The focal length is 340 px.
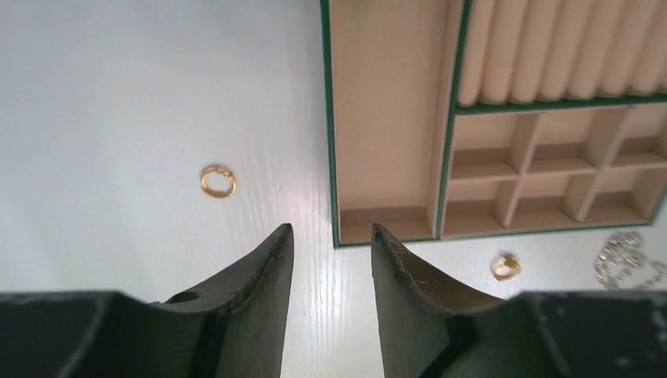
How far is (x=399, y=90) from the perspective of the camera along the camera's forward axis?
18.9cm

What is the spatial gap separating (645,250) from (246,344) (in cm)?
33.5

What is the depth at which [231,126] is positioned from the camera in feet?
0.65

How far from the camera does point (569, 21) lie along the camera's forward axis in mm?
162

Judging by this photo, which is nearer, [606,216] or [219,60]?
[219,60]

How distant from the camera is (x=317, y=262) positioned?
0.26 m

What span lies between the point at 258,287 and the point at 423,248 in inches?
7.69

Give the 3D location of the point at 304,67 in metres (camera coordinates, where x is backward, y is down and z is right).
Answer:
(-0.184, -0.067, -0.017)

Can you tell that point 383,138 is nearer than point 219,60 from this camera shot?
No

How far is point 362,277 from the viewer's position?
0.878 ft

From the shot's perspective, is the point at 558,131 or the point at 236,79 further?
the point at 558,131

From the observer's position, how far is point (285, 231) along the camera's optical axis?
0.439 ft

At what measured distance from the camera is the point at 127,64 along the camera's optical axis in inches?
7.05

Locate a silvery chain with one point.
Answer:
(629, 260)

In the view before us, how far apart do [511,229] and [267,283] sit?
190 mm

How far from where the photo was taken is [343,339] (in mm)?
305

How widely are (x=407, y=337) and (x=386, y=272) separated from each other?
0.03 m

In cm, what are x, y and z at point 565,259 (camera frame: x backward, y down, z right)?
(-27.0, 5.6, 18.5)
